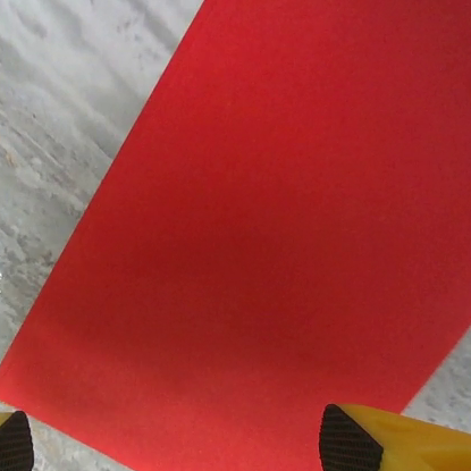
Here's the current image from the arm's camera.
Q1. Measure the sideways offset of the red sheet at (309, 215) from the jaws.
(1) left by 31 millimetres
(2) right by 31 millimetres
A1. (2) right by 31 millimetres

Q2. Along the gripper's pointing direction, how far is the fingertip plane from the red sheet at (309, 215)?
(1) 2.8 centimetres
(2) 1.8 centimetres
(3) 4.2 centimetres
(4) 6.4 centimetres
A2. (1) 2.8 centimetres

